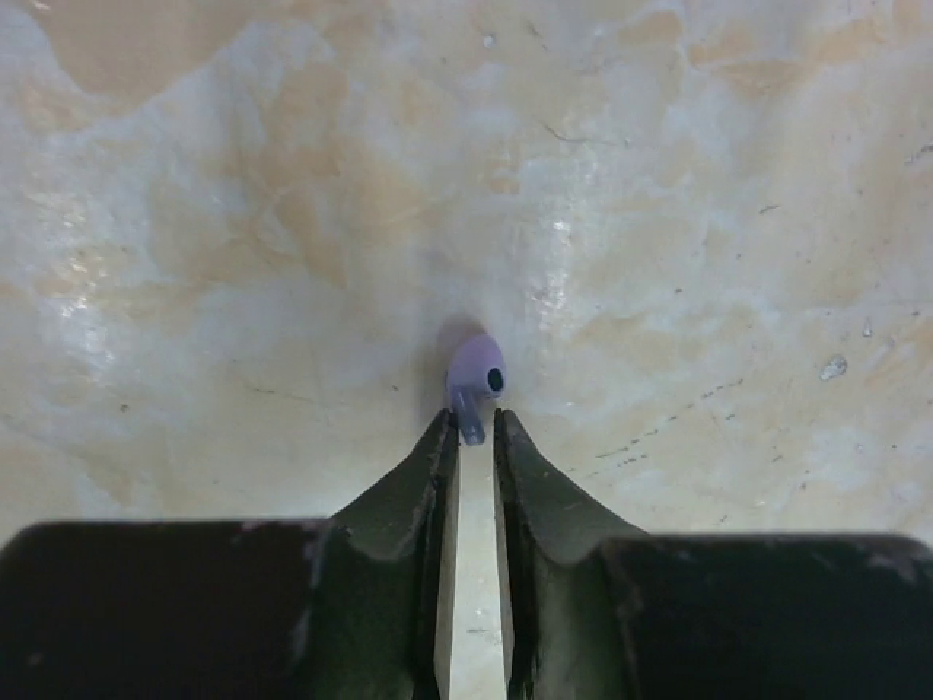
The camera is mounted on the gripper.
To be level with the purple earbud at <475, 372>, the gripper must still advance 0.8 cm.
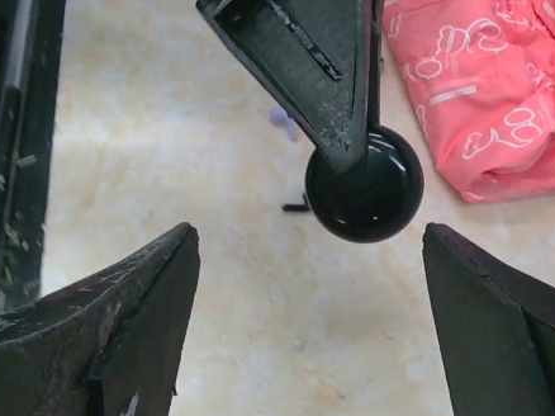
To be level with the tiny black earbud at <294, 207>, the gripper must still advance 14.6 cm.
